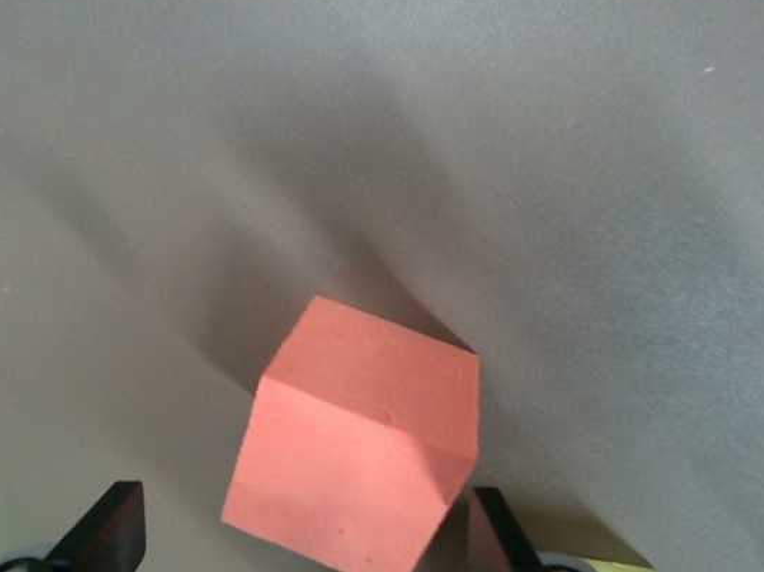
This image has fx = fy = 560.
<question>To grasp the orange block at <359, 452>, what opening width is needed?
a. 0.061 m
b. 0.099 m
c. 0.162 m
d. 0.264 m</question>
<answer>a</answer>
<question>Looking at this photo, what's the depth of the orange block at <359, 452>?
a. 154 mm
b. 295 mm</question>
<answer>a</answer>
